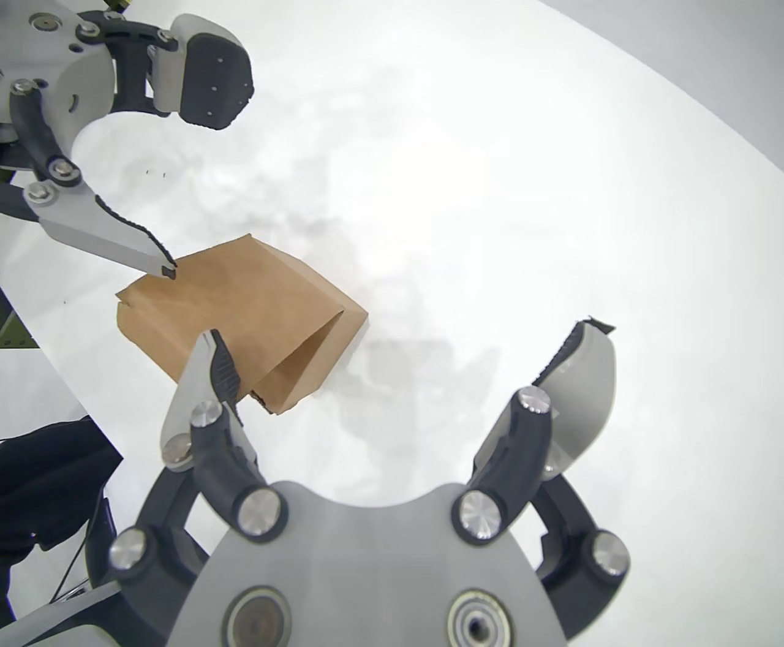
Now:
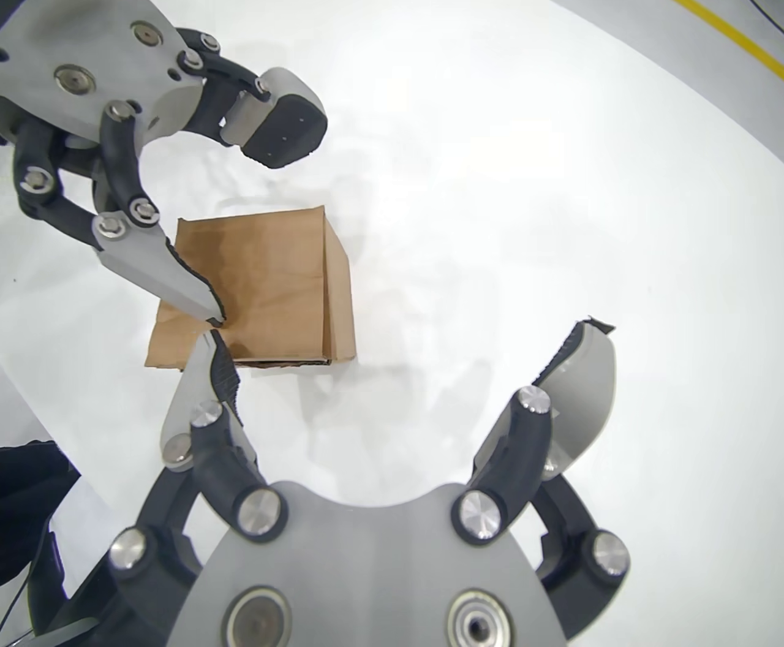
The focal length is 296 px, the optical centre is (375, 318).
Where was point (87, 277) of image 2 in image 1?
hidden
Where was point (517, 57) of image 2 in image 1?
[514, 81]
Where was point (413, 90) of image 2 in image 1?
[406, 122]
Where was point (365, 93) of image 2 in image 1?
[360, 126]
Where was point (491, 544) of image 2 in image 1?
on the gripper
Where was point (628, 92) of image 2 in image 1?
[632, 115]
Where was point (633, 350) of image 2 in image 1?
hidden
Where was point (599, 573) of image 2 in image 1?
on the gripper
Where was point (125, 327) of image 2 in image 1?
hidden
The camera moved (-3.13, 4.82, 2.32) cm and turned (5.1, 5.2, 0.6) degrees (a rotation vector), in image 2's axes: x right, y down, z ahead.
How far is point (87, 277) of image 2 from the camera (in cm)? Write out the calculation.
Match in image 1: hidden, so can't triangulate
Depth ≈ 25.6 cm
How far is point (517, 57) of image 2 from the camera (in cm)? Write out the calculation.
Match in image 1: (514, 81)
Lens distortion: too large to triangulate
Depth ≈ 23.9 cm
